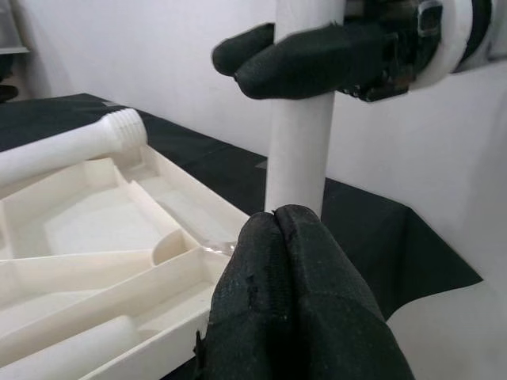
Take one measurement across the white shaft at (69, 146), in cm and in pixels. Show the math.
Real size ≈ 3.6 cm
Opposite edges: (65, 133), (74, 163)
Size in the image = √((74 − 65)² + (163 − 133)²) = 31 px
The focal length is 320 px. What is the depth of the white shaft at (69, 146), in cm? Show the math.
Depth = focal length × real size / size in the image = 320 × 3.6 / 31 = 37.2 cm
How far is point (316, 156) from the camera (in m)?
0.168
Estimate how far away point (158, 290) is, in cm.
22.9
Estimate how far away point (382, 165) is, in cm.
36.8
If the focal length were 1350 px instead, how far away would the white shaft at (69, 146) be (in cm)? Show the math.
Depth = focal length × real size / size in the image = 1350 × 3.6 / 31 = 156.8 cm
